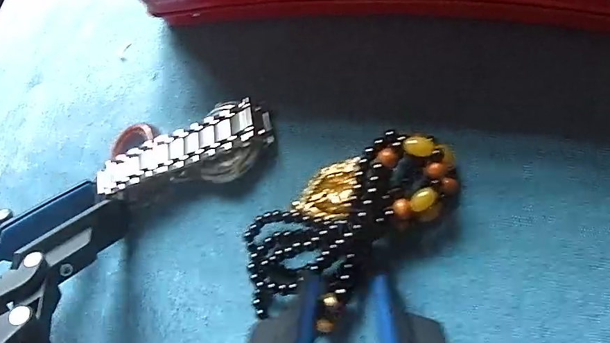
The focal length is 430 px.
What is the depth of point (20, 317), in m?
0.09
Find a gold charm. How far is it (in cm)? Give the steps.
Location: (328, 195)
Edge pixels: (320, 218), (329, 165)
Size in the image = sqrt((329 - 320)^2 + (218 - 165)^2) = 54 px
Physical size ≈ 1.7 cm
Depth = focal length * physical size / size in the image = 430 * 1.7 / 54 = 13.5 cm
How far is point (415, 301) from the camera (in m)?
0.12
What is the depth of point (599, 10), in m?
0.11
